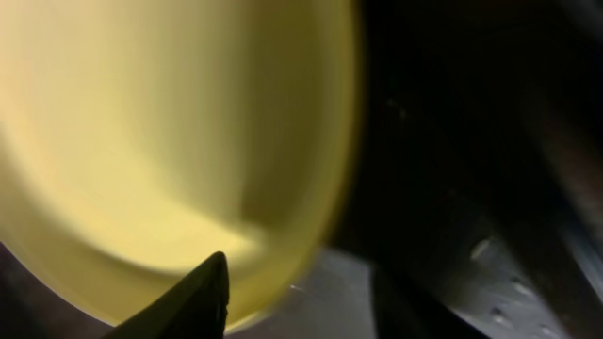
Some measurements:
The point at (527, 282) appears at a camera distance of 3.2 inches.
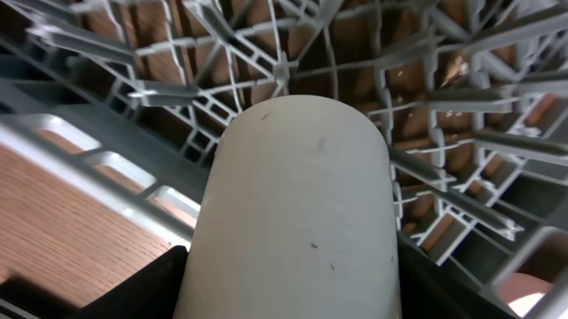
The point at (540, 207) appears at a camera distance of 8.3 inches.
